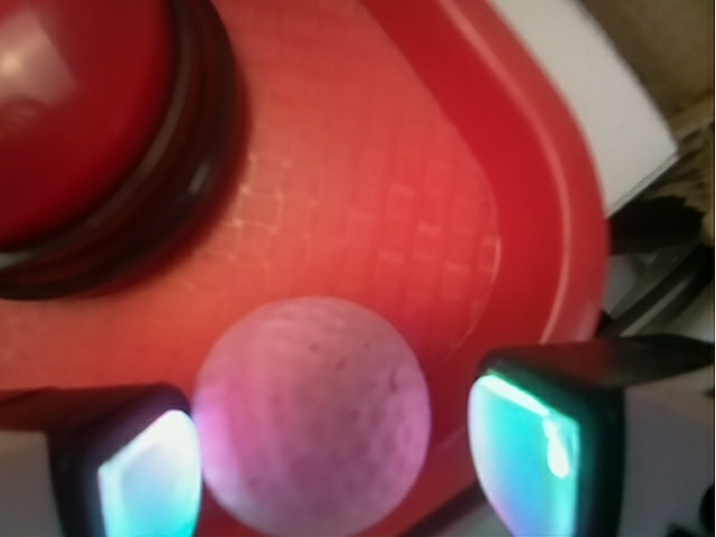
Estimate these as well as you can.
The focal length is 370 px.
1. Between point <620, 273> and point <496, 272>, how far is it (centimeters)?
My estimate is 3.8 cm.
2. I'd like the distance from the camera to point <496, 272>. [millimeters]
Roughly 89 mm.
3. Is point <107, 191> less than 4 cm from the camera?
no
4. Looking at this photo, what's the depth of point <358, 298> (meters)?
About 0.087 m.
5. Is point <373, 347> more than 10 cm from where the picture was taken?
no
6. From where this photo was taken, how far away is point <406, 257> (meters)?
Estimated at 0.088 m.
